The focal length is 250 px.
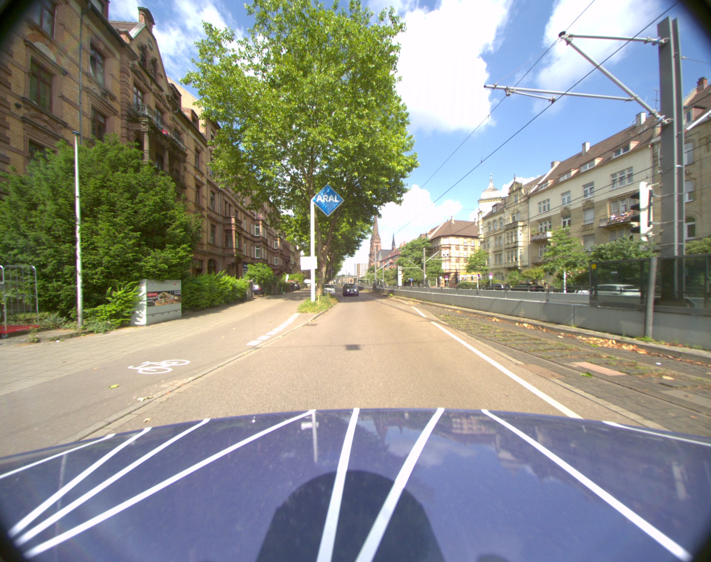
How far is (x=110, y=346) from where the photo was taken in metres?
6.37

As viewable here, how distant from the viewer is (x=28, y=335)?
19.6 feet

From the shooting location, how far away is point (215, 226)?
91.6ft

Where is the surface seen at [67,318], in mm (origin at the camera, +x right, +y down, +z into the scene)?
(-8683, 1026, 7484)

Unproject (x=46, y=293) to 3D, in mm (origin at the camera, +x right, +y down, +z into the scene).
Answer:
(-8767, 283, 7046)

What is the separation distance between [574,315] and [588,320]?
1.36 feet

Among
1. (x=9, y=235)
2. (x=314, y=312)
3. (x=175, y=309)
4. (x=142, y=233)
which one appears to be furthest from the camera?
(x=314, y=312)

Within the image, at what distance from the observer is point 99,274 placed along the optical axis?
24.1 ft

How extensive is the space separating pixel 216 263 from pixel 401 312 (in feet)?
76.8

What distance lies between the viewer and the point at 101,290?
301 inches

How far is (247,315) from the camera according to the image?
40.3 ft

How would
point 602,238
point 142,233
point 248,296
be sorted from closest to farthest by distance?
point 142,233, point 248,296, point 602,238

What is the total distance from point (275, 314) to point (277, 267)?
4711cm

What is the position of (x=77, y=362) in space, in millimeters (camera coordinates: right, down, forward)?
(-5899, 1656, 5278)

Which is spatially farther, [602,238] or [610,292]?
[602,238]

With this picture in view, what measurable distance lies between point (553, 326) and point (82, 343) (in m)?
13.6

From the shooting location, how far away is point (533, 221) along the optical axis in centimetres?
4191

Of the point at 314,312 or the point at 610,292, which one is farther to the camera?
the point at 610,292

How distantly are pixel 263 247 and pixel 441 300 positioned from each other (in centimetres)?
3548

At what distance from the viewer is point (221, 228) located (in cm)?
2880

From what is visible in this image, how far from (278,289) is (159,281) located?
22.5 metres

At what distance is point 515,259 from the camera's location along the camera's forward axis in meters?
44.8
